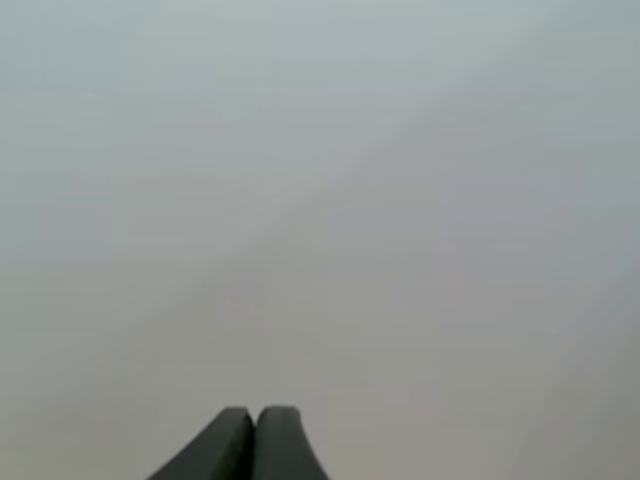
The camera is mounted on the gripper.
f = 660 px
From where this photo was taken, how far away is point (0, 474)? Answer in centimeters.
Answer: 57.9 centimeters
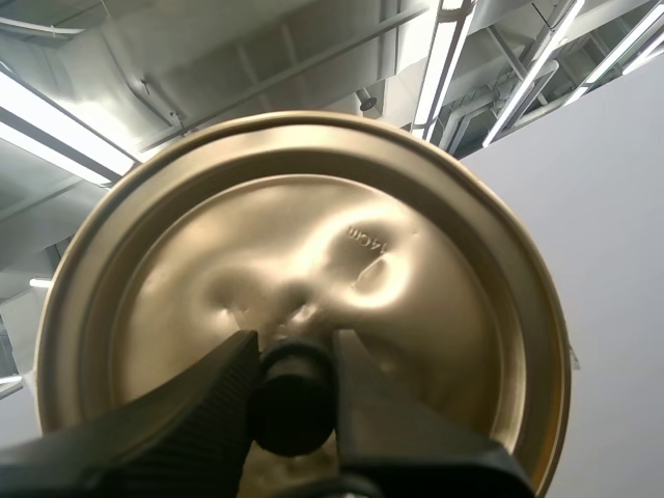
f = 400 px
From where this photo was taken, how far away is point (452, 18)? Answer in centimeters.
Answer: 89.4 centimeters
